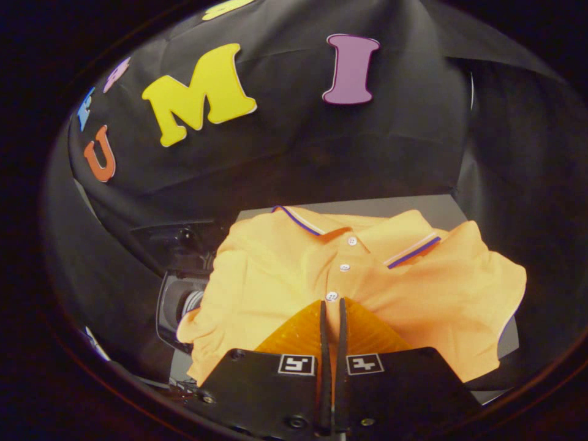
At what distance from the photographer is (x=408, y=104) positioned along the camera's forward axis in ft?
1.256

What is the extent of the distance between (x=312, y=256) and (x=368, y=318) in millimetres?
101

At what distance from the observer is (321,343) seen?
0.082 m

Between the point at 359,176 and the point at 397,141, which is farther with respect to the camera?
the point at 359,176

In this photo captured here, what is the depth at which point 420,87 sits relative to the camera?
1.043 feet

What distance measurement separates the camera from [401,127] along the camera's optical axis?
454 mm

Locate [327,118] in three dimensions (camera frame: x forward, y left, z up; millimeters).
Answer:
(483, -80, 332)

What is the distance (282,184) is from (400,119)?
0.455 meters

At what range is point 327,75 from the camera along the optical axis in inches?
14.77

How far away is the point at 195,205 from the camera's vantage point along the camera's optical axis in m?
0.744

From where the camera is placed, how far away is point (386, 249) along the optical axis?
0.169 metres

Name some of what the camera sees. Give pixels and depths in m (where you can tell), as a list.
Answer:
- washing machine [177,300]
- orange polo shirt [281,282]: 0.192 m

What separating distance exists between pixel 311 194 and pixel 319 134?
0.835ft

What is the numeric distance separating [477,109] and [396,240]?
52.5cm

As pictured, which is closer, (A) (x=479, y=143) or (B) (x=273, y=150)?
(A) (x=479, y=143)

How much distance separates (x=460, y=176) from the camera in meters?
0.437

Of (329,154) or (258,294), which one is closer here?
(258,294)

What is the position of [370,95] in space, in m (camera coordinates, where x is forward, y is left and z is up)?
(0.406, -0.184, 0.401)
